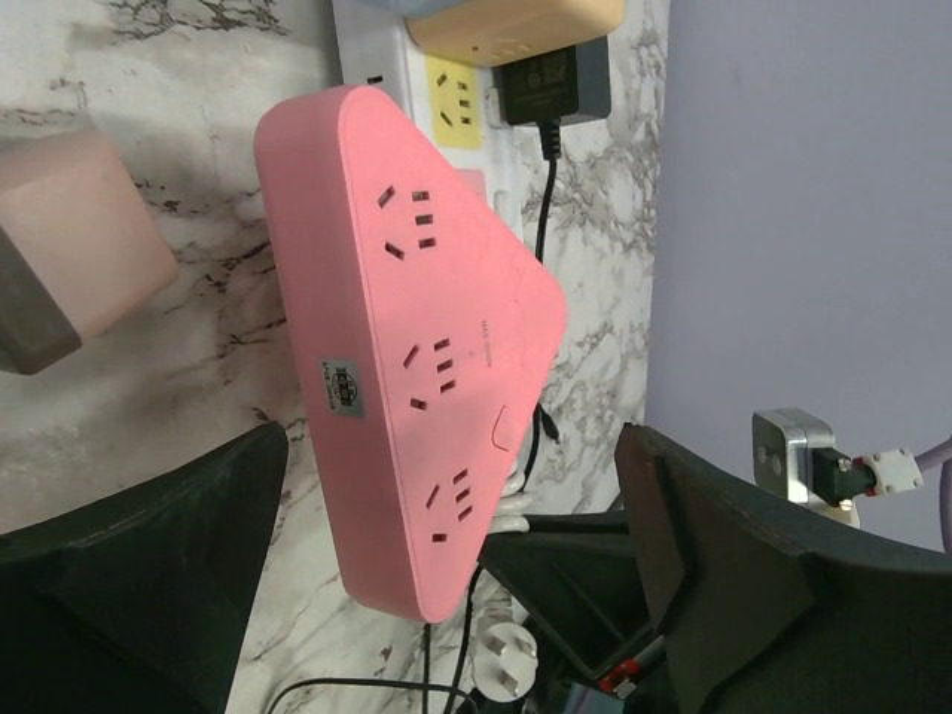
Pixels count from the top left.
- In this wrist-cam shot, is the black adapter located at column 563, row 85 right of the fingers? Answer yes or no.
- yes
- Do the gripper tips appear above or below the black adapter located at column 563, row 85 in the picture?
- The gripper tips appear below the black adapter located at column 563, row 85 in the picture.
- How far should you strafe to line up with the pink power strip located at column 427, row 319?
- 0.7 cm left, approximately.
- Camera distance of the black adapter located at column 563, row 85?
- Roughly 22.1 cm from the viewpoint.
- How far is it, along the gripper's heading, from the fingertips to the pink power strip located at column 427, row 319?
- Around 2.3 cm to go.
